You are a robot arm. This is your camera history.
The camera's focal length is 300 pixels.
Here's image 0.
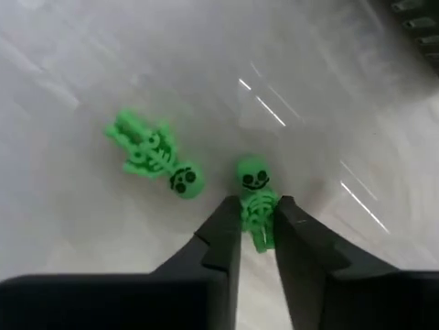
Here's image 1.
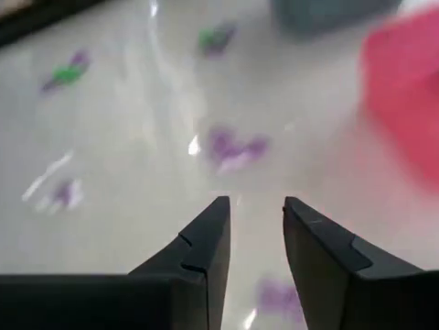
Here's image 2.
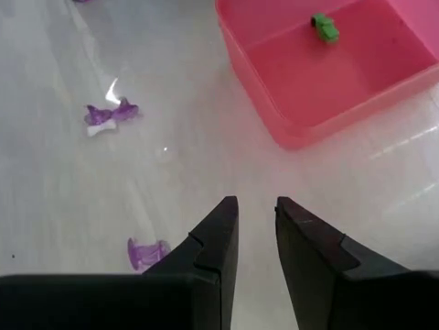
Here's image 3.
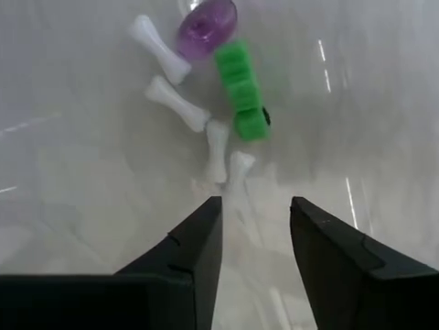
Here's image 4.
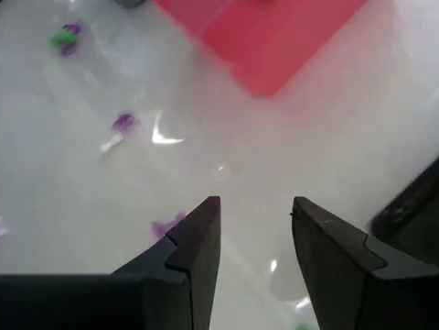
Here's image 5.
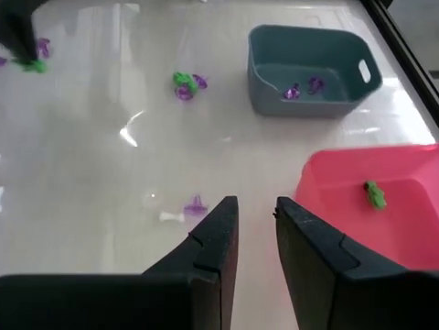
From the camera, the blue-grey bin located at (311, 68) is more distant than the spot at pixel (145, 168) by 3.6 inches.
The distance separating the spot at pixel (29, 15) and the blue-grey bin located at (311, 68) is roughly 12.9 inches.
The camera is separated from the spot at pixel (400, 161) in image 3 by 4.5 inches.
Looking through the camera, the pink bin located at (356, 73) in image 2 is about 10.1 inches away.
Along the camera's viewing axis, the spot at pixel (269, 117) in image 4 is 9.8 inches out.
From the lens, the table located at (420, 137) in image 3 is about 4.3 inches away.
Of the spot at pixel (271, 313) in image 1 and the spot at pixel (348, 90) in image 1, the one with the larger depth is the spot at pixel (348, 90) in image 1.
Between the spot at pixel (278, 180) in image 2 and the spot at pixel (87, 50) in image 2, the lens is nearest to the spot at pixel (278, 180) in image 2.
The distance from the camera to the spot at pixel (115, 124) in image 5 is 13.4 inches.
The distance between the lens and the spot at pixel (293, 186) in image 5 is 12.8 inches.
